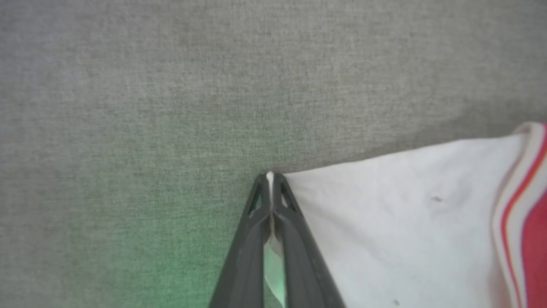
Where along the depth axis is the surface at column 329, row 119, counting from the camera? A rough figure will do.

103 millimeters

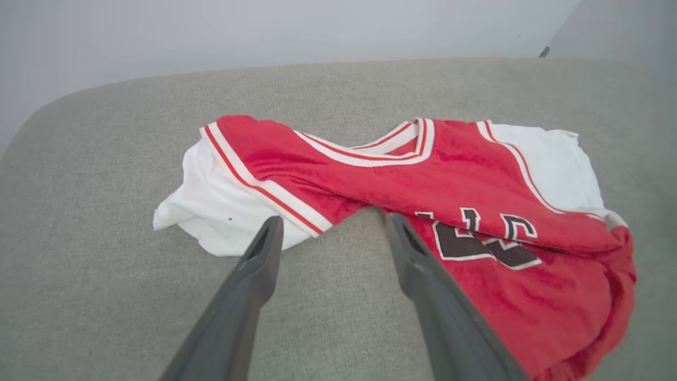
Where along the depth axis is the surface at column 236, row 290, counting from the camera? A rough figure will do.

71 millimeters

